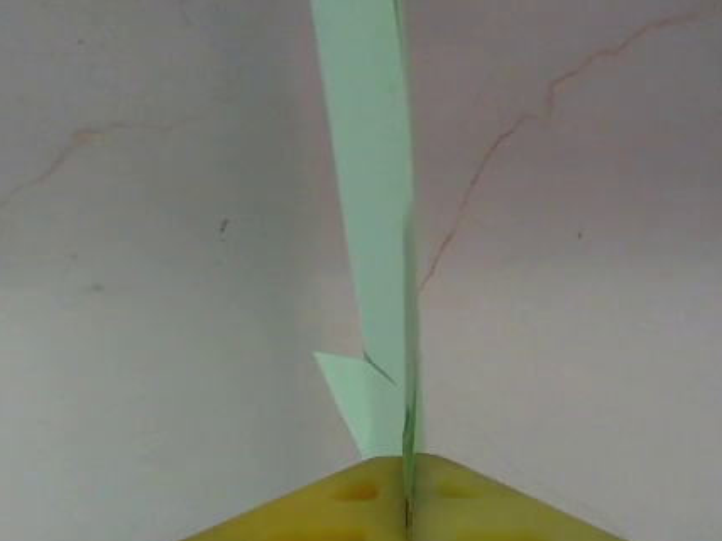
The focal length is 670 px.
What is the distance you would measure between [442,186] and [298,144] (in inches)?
1.79

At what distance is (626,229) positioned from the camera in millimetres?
222

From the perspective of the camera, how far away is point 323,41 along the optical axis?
0.188 meters

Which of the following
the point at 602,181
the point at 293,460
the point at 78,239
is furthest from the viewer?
the point at 602,181

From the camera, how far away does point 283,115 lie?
187 mm

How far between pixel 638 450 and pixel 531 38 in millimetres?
147

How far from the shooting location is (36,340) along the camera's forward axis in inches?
6.88

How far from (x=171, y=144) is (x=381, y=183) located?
0.060 metres

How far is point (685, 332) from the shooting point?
0.232m

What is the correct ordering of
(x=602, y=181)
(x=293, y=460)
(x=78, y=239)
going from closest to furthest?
(x=78, y=239)
(x=293, y=460)
(x=602, y=181)

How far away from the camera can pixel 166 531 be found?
0.188m

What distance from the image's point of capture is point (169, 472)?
0.614 feet

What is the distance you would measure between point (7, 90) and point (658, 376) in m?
0.219

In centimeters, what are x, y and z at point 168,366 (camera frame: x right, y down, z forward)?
(-5.2, 2.6, 18.5)

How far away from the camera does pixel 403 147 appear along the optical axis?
198mm

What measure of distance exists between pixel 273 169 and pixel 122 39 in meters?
0.051

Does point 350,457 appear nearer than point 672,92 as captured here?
Yes

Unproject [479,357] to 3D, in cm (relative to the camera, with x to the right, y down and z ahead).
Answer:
(3.8, 2.8, 21.0)

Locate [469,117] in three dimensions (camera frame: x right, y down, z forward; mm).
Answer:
(33, -47, 202)

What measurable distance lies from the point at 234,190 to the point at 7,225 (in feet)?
0.186

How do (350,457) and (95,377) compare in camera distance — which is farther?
(350,457)

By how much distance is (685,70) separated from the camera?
0.732ft

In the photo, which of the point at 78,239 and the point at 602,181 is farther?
the point at 602,181
